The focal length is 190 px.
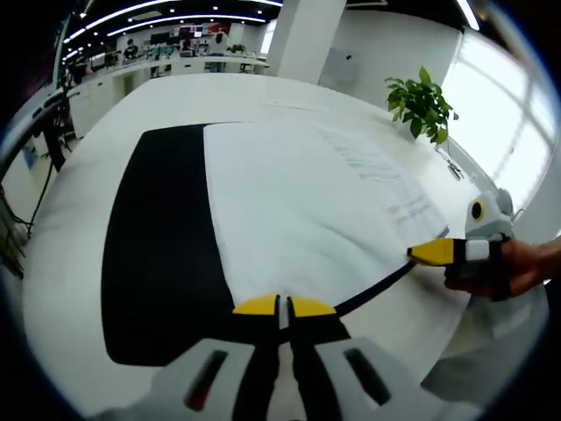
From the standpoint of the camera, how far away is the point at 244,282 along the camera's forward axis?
0.402 feet

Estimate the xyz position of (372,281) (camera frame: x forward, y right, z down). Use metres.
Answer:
(0.142, 0.080, 0.063)

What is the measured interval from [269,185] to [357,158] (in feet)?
0.593

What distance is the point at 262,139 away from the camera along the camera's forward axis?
10.30 inches

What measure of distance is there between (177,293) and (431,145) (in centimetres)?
154.5

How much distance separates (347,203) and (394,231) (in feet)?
0.220

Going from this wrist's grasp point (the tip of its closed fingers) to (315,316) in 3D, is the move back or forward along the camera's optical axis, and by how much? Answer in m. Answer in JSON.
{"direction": "back", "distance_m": 0.036}

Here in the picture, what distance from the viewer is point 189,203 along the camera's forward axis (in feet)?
0.521

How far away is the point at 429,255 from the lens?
13.6cm

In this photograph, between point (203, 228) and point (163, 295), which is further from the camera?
point (203, 228)

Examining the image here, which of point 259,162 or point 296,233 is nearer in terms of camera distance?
point 296,233

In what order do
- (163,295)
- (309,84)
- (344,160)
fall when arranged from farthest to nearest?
(309,84), (344,160), (163,295)

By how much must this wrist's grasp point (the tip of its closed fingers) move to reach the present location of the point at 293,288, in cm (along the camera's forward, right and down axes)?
(1.2, 0.4, -0.2)

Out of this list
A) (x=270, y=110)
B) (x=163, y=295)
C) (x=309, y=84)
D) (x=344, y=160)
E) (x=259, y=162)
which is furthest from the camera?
(x=309, y=84)

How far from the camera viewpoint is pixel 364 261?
154 mm

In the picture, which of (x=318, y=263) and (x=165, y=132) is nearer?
(x=318, y=263)

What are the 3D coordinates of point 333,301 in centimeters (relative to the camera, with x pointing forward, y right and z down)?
(12.5, 3.9, 6.9)

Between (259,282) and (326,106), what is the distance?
2.017ft

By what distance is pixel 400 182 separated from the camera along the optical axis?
0.279 meters

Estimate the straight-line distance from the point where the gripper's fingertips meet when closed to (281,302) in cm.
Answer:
0.8

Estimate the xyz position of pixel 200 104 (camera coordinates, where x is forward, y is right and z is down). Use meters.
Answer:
(0.338, -0.186, -0.239)

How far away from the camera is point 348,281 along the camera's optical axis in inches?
5.47

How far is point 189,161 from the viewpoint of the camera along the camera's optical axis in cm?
19.9

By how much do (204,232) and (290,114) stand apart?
35.5cm

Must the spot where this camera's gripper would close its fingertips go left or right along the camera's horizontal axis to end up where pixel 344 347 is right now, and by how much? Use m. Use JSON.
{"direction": "right", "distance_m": 0.019}

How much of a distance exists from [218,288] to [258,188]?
0.357 ft

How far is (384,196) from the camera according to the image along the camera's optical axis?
232mm
